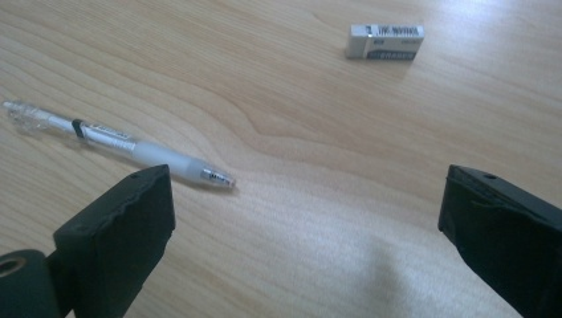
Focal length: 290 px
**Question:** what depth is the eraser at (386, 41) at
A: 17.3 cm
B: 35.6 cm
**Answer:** A

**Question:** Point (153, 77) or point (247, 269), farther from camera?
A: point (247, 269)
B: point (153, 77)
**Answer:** B

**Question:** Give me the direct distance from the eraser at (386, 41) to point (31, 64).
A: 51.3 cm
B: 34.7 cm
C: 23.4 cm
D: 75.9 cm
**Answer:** C

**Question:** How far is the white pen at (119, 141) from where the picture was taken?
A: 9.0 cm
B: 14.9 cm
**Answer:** B

